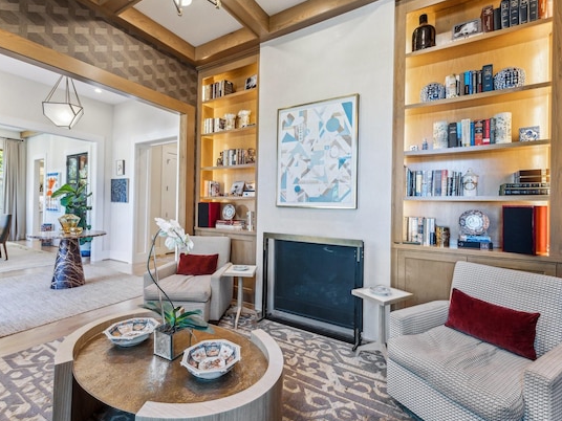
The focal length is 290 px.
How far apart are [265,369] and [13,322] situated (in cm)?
289

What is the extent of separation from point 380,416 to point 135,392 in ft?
4.35

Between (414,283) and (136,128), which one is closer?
(414,283)

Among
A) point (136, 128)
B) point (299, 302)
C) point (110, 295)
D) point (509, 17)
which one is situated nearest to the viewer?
point (509, 17)

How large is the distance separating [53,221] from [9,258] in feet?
5.73

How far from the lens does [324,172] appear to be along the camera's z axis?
114 inches

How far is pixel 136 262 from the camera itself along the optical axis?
18.3ft

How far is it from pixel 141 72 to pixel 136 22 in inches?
19.2

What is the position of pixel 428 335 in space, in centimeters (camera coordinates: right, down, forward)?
(91, 77, 183)

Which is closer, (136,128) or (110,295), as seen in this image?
(110,295)

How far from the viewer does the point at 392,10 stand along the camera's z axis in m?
2.56

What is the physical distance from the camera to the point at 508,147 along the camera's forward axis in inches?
85.3

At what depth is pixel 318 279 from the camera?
2.92 meters

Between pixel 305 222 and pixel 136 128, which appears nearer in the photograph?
pixel 305 222

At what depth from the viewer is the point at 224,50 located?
3500 mm

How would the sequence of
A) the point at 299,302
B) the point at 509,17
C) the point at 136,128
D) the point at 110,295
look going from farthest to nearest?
1. the point at 136,128
2. the point at 110,295
3. the point at 299,302
4. the point at 509,17

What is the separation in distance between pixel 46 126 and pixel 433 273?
628 cm

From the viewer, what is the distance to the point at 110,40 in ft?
9.71

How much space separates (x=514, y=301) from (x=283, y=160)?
2.21 metres

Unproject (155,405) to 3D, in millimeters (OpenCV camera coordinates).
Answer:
(-463, 721, 1092)

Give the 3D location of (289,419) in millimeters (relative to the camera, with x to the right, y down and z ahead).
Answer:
(49, 1159, 1650)

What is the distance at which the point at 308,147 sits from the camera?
299 centimetres

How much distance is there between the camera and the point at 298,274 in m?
3.04
